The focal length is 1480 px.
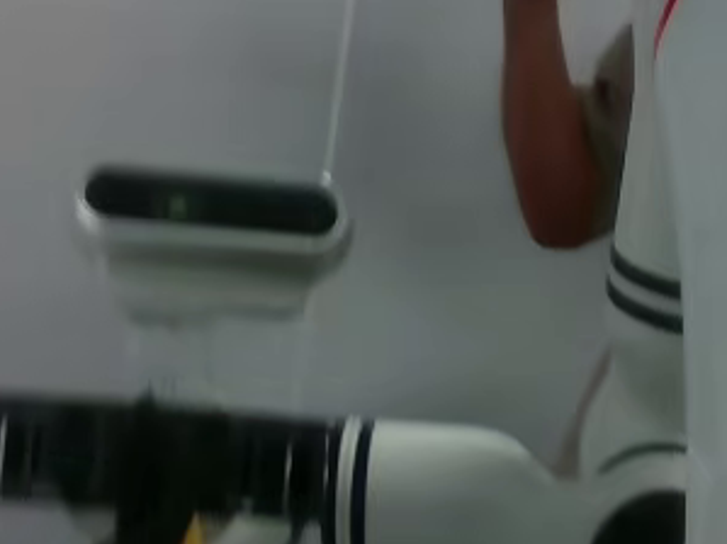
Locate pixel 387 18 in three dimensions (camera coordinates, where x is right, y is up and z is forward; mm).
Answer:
(25, 257, 1514)

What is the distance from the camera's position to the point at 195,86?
1451 millimetres

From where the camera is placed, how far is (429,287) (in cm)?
151.3

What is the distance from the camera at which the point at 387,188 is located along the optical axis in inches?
59.46

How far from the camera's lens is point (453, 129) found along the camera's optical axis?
4.985ft

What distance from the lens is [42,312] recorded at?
54.93 inches

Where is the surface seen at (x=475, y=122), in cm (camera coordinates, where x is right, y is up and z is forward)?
(11.5, 15.3, 152.1)

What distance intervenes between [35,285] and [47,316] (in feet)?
0.10

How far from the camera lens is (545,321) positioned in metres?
1.53

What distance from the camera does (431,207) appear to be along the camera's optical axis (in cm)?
151.6

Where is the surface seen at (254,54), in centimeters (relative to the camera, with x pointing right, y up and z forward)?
(-10.7, 21.4, 147.5)

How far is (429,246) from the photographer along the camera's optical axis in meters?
1.51

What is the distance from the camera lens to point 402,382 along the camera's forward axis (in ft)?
4.93
